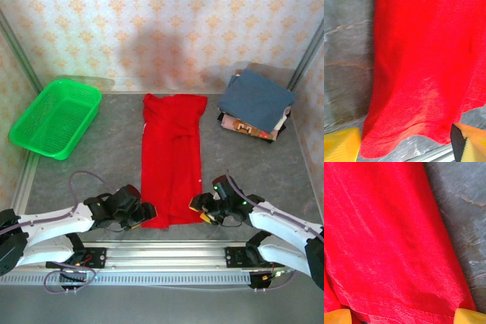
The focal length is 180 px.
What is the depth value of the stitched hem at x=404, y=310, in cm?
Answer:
About 11.5 centimeters
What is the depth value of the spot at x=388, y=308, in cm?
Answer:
About 12.9 centimeters
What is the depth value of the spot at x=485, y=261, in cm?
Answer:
About 7.5 centimeters
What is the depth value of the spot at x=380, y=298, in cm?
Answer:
About 13.1 centimeters
